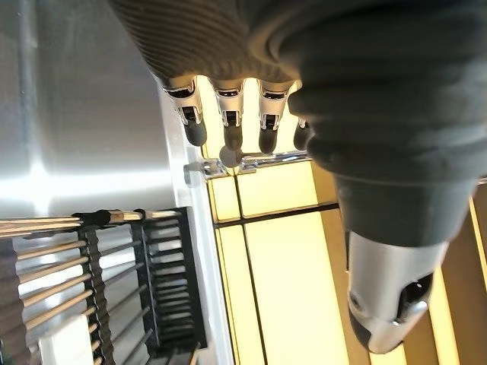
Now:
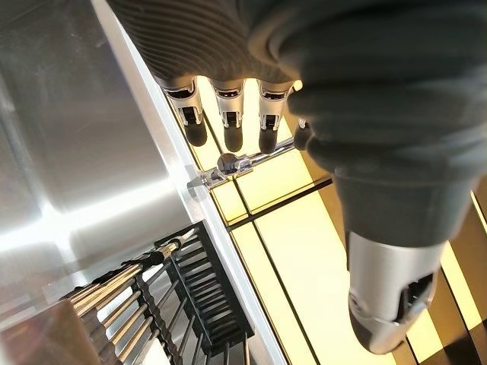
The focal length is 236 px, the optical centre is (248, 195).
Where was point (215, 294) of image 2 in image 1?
[179, 291]
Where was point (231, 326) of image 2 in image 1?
[185, 331]
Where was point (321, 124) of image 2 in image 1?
on the gripper
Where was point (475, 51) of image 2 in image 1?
on the gripper
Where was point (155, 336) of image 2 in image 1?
[87, 313]
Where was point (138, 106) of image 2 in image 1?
hidden
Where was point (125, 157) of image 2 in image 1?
[129, 121]
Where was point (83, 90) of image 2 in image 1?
[108, 45]
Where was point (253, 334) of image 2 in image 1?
[205, 346]
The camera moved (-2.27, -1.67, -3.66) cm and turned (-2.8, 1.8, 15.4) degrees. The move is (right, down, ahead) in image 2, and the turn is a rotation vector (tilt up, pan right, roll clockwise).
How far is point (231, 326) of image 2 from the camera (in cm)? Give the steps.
In image 1: (185, 331)
Lens distortion: small
Corrected for the turn = (185, 331) rotated by (2.8, -1.8, -15.4) degrees = (215, 329)
Parallax in x = 215 − 231 = -16 px
Pixels from centre = 215 − 248 = -33 px
Depth = (focal length × move right − pixels from centre × move ahead) / parallax = (236 × (-2.27) − (-33) × (-3.66)) / (-16) = (-535.72 − 120.78) / (-16) = -656.5 / (-16) = 41.0 cm
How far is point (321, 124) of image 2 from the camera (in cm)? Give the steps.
In image 1: it moves with the camera, so can't triangulate
Depth by eye ≈ 6.1 cm
